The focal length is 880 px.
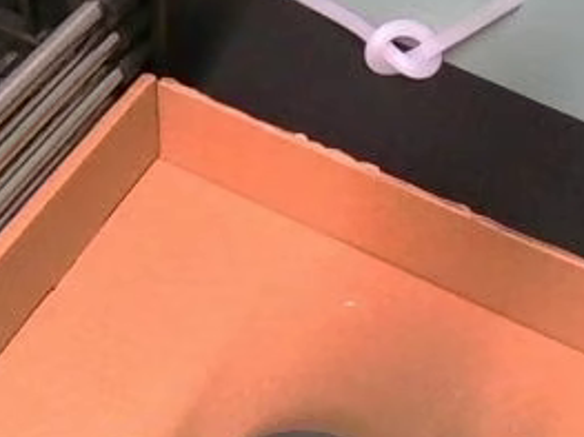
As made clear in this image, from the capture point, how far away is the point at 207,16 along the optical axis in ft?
1.202

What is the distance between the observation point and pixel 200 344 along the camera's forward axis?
0.273 metres

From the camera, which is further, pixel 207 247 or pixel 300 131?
pixel 300 131

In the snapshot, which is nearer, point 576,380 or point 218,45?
point 576,380

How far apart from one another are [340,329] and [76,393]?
8.4cm

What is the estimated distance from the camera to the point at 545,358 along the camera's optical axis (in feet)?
0.922

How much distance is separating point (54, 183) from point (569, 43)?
0.193 meters

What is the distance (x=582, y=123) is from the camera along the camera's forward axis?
0.345 m

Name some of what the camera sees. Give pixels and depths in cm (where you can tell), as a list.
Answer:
- brown box (189,313): 28.0 cm
- white knotted tie (405,43)

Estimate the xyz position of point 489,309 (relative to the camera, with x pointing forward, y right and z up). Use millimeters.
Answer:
(290, 65, -30)

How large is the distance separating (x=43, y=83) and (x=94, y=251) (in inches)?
2.59

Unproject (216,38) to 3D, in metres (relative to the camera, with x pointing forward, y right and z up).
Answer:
(0.359, -0.031, 0.074)

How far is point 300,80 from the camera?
0.347 metres

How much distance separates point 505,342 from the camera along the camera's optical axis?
0.283 meters

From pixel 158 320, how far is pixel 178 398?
0.028m

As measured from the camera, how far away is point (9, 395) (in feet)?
0.845

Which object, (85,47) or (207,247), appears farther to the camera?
(207,247)

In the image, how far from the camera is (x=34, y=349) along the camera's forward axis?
0.877ft
